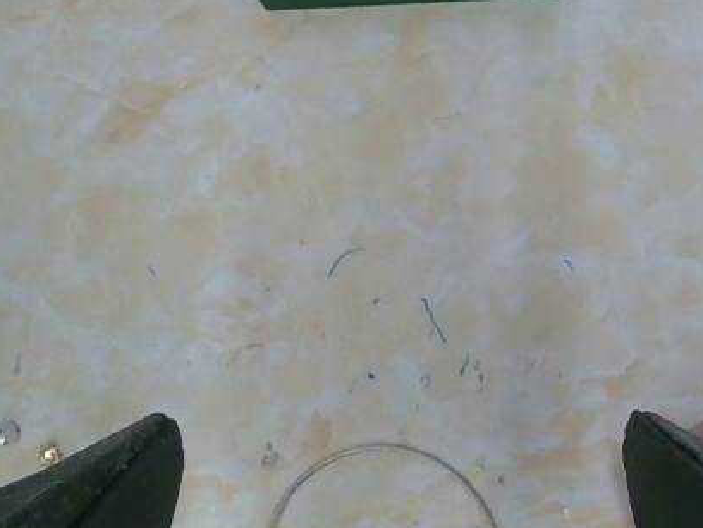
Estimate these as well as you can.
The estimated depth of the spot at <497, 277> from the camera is 33.8 cm.
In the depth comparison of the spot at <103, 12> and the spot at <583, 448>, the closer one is the spot at <583, 448>.
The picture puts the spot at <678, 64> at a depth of 33.6 cm.
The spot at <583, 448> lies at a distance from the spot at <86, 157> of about 30.5 cm.
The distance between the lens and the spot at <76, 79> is 44.5 cm.
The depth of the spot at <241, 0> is 42.2 cm.
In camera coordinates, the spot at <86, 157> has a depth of 42.8 cm.
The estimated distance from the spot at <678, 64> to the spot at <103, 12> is 31.5 cm.
